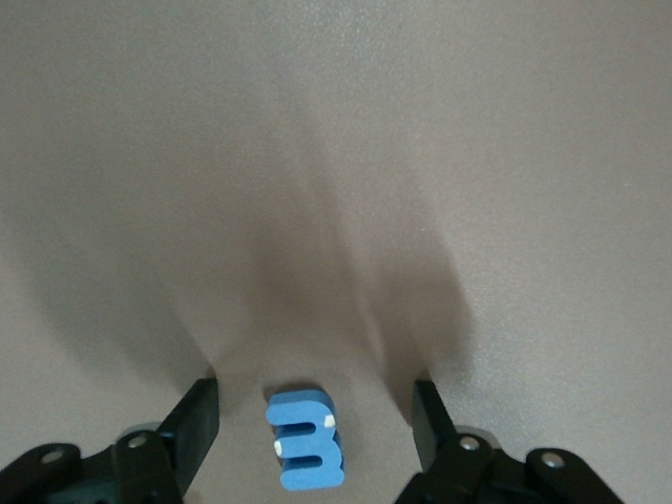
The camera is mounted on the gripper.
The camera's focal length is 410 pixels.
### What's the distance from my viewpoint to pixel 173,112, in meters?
Maybe 0.130 m.

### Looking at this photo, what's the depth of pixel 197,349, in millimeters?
It's roughly 147 mm from the lens.

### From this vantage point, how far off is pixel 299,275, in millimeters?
Somewhere near 140 mm.

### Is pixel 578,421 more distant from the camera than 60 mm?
yes

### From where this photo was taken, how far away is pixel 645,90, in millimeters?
124 mm.

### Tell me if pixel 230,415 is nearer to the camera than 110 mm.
no

